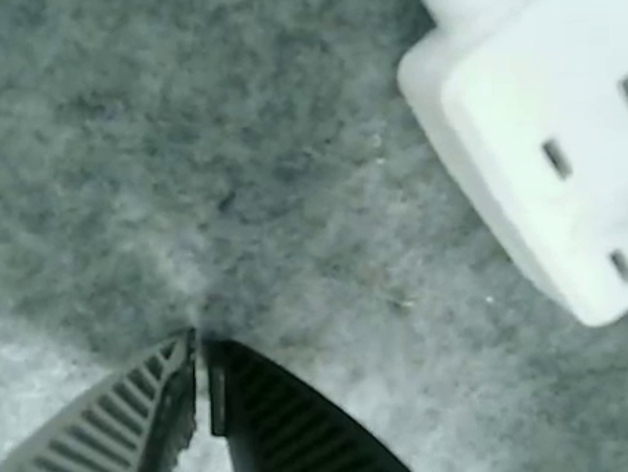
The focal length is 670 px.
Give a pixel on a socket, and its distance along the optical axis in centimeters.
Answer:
[577,130], 8.4 centimeters

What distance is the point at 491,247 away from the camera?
111mm

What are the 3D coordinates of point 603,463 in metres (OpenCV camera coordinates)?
(0.062, 0.049, 0.150)

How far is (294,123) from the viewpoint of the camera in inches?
3.59

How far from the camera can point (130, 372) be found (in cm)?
9.6

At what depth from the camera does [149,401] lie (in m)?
0.094

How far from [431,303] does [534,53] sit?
0.155ft

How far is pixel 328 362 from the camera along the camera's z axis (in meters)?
0.114

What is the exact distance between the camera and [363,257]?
0.345 ft

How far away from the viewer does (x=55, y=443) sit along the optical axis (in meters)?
0.085

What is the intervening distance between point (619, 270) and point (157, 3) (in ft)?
0.227

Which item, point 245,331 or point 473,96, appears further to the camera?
point 245,331

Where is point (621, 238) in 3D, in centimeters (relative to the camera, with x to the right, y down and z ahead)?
(4.0, 0.0, 9.2)

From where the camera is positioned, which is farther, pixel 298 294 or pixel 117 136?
pixel 298 294

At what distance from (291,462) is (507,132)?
0.050 m

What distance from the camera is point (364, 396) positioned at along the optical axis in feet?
0.395

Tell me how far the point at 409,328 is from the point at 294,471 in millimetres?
37

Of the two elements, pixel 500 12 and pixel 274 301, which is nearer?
pixel 500 12
